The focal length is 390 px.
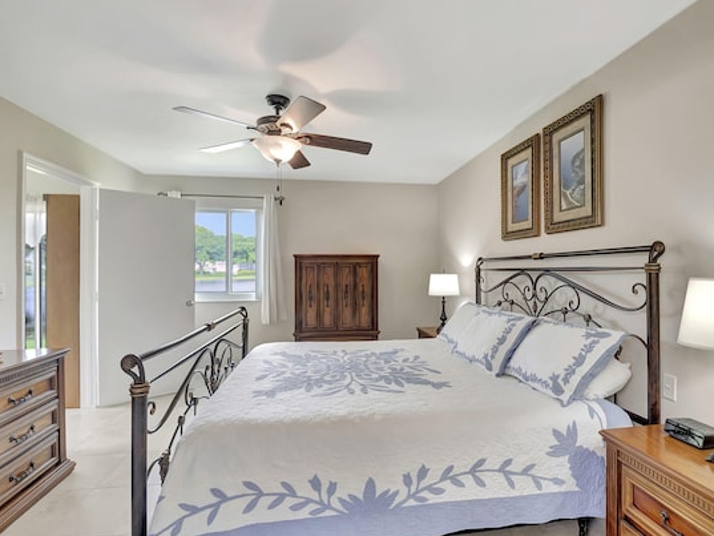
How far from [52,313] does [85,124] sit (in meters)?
1.79

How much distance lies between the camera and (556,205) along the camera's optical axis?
99.8 inches

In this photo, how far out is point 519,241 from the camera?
3.04 m

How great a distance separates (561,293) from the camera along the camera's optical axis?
251 centimetres

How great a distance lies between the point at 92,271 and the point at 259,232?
1815mm

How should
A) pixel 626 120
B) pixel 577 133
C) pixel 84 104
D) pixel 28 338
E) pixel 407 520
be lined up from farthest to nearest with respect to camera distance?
pixel 28 338 → pixel 84 104 → pixel 577 133 → pixel 626 120 → pixel 407 520

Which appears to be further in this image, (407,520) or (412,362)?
(412,362)

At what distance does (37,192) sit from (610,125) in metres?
5.50

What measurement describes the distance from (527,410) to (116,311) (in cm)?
379

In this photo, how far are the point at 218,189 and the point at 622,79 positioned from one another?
4.24m

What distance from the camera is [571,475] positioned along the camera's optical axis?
1.65 metres

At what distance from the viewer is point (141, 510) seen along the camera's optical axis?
5.01 ft

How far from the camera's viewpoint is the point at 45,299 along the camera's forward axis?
149 inches

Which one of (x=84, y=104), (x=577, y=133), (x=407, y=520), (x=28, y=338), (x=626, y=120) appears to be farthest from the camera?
(x=28, y=338)

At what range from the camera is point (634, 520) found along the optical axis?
1414 mm

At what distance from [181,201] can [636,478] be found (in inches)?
174

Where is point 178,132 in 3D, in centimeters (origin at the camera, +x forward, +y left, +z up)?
(333, 146, 112)

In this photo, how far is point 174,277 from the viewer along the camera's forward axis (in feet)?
14.0

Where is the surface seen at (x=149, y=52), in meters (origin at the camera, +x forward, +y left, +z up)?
(2.13, 1.08, 1.13)

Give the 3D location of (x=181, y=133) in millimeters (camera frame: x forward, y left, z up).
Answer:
(3363, 1450, 1116)

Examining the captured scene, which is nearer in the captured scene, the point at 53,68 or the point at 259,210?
the point at 53,68

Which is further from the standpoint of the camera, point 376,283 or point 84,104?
point 376,283

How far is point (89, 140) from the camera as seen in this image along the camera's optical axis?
3628 millimetres
